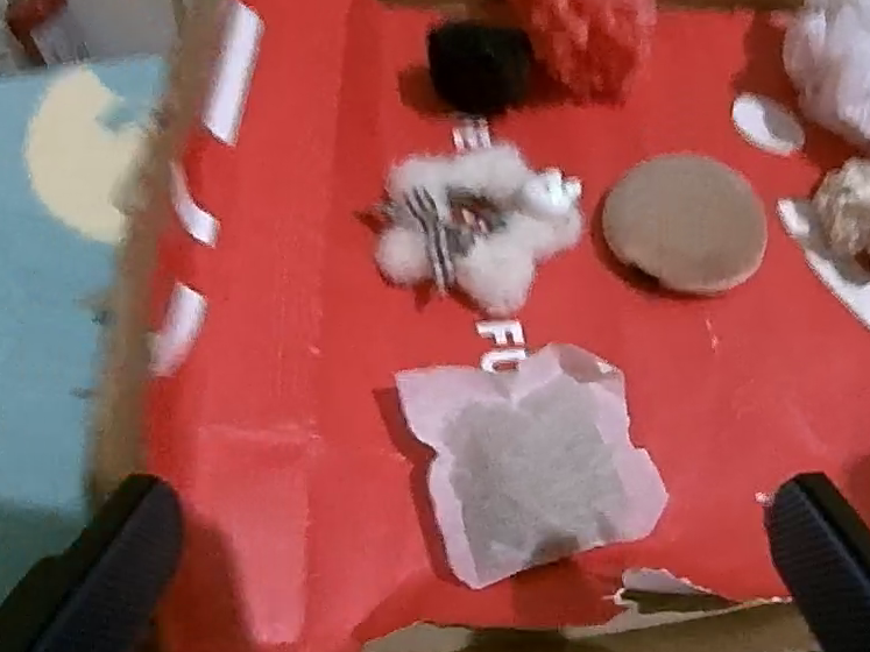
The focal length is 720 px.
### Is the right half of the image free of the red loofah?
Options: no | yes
no

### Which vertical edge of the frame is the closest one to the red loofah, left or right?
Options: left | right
right

